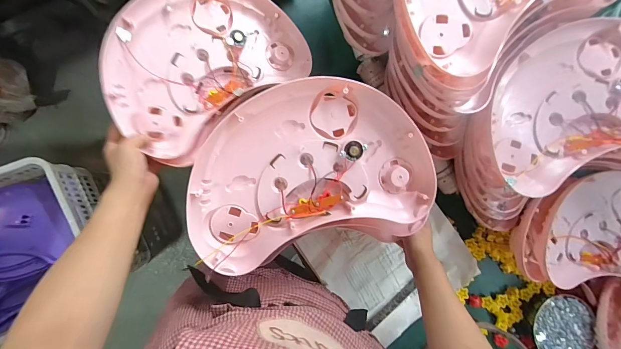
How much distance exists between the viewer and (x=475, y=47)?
0.382m

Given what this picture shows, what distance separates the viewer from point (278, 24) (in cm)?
55.2

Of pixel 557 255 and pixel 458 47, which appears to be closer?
pixel 458 47

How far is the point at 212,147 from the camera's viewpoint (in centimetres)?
39.5

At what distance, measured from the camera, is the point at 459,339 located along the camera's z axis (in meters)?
0.362

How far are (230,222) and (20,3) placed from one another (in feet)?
4.843

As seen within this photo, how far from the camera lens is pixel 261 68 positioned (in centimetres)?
55.8

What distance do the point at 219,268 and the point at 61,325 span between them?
6.42 inches

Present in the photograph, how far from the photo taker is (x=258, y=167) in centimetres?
42.8

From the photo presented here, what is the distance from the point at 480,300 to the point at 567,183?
0.283 metres

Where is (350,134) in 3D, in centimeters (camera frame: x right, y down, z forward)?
(5.8, -5.7, 43.5)

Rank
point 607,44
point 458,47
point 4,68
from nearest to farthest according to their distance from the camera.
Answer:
point 458,47 < point 607,44 < point 4,68

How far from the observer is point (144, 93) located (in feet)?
1.562

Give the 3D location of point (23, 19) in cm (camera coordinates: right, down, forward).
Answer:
(-113.9, -61.4, 119.8)

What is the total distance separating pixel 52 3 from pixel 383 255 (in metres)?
1.569

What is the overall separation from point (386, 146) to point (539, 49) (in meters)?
0.279

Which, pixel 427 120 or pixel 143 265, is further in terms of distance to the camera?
pixel 143 265

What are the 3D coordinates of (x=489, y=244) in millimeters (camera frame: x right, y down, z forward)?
(375, 147, 634)

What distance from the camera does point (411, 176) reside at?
45.9 centimetres

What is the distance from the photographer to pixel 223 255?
16.05 inches

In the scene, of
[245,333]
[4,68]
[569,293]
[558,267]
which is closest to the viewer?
[245,333]

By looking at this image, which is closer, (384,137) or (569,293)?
(384,137)

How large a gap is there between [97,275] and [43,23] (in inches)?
54.81
